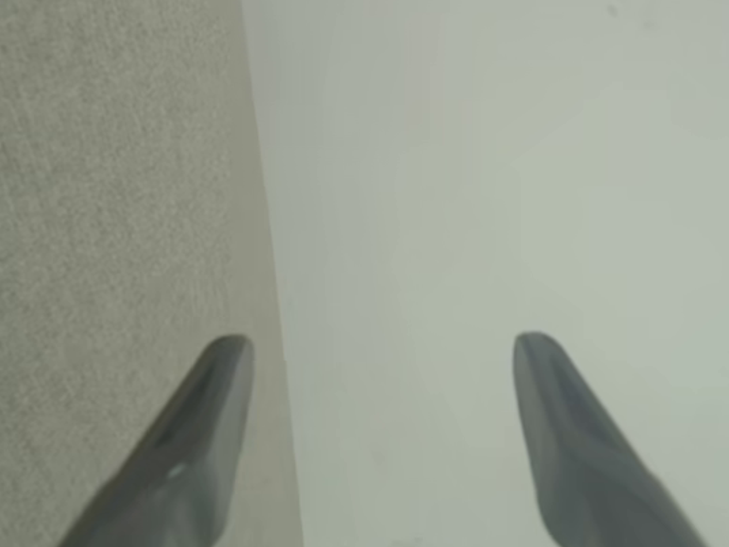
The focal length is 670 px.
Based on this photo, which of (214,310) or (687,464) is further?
(687,464)

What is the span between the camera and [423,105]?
59.3cm

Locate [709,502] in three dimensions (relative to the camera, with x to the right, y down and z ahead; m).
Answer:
(0.420, 0.280, 0.767)

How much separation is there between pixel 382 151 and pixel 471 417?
1.079 ft

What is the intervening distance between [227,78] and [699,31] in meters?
0.41

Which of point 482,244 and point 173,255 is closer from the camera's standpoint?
point 173,255

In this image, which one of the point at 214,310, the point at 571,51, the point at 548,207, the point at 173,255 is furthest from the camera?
the point at 548,207

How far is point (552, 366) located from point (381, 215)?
562 mm

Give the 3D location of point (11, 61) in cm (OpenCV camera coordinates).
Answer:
(-8.9, -5.4, 17.4)

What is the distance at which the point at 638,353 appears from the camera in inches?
26.92

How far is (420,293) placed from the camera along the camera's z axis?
2.252 feet

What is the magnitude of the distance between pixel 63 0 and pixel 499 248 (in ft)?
1.66

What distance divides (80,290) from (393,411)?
598mm

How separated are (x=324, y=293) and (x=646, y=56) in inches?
14.88

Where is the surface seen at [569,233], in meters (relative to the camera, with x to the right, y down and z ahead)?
(0.197, -0.039, 0.631)

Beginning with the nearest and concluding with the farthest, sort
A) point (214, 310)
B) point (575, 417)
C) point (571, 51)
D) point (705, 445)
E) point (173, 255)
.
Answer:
point (575, 417), point (173, 255), point (214, 310), point (571, 51), point (705, 445)

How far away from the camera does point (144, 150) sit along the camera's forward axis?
0.802 feet

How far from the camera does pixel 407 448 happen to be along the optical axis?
79.5cm

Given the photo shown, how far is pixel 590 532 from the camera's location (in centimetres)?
7.2

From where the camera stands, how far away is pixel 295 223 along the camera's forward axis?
2.192ft

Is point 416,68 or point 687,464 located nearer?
point 416,68

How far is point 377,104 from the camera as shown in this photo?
0.60m

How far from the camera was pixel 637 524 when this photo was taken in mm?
68
